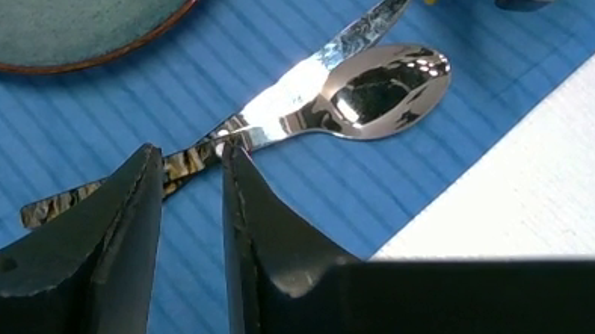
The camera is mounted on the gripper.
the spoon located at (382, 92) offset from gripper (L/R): right: 8.2 centimeters
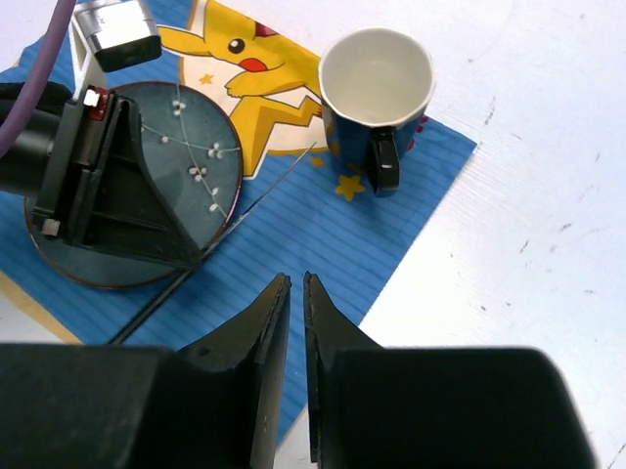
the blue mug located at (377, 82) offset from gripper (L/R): right: 5.2 centimeters
